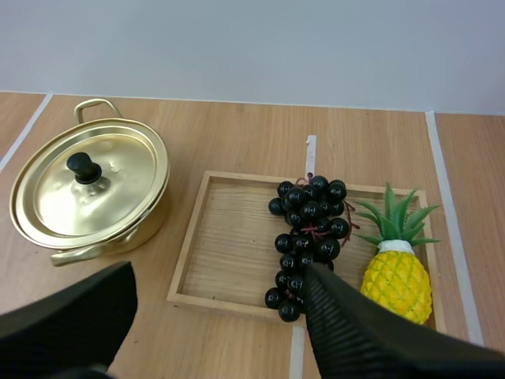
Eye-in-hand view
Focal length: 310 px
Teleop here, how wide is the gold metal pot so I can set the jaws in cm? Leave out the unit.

16.3

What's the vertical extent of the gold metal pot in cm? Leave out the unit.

10.1

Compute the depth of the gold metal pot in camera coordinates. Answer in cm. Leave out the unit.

32.0

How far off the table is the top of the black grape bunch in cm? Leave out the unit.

6.7

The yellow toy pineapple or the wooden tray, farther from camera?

wooden tray

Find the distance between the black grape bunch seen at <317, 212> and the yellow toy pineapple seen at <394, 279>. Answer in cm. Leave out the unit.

8.8

